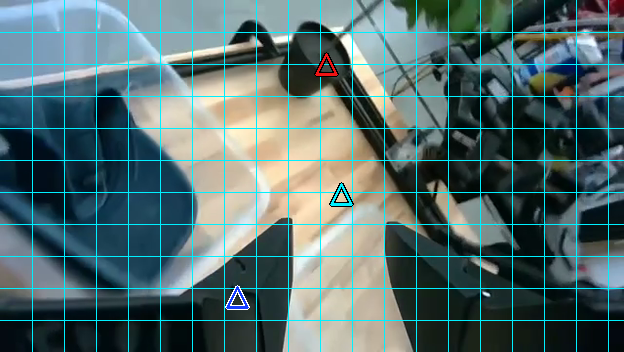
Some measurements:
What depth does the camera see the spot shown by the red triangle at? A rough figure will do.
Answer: Roughly 56 centimeters.
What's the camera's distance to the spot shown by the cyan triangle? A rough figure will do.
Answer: Roughly 60 centimeters.
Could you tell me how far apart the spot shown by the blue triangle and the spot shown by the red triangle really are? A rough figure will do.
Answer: Roughly 55 centimeters.
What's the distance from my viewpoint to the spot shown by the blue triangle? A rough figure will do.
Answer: Roughly 6 centimeters.
